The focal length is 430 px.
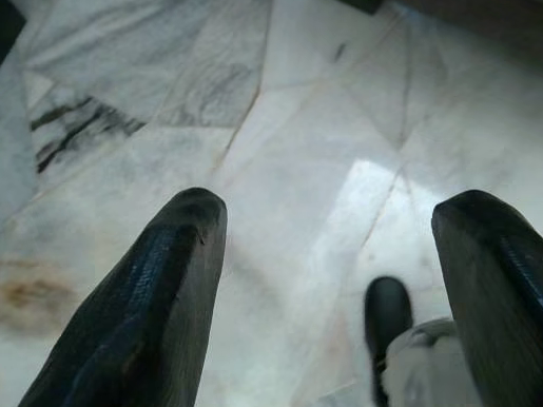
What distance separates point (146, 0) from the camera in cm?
76.7

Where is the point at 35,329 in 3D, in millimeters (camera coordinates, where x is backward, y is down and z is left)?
(-716, 200, 377)

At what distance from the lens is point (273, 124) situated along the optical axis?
689mm

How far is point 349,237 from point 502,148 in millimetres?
273

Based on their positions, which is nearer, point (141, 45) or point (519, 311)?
point (519, 311)

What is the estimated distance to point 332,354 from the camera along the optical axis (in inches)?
24.83

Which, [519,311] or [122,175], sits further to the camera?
[122,175]

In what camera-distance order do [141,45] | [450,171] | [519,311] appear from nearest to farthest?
1. [519,311]
2. [450,171]
3. [141,45]

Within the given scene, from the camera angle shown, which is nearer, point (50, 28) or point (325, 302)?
point (325, 302)

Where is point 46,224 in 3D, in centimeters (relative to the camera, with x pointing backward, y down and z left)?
(-73.4, 3.3, 37.3)

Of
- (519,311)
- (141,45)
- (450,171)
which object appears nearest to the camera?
(519,311)

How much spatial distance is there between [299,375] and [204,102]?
45.7cm

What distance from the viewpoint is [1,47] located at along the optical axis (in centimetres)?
79.5

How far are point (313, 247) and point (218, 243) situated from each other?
22.53 inches

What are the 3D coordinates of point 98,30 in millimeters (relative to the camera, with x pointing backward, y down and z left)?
(-778, -317, 314)

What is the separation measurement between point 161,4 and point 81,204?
37.8 centimetres

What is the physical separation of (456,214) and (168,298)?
0.204 ft

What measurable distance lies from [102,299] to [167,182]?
65.8cm

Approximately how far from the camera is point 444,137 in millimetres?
639

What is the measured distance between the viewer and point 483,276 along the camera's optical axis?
0.244 feet

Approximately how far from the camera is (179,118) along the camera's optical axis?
71.8 centimetres

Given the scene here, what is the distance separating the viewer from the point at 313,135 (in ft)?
2.215

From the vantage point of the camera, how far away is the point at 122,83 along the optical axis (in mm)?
747
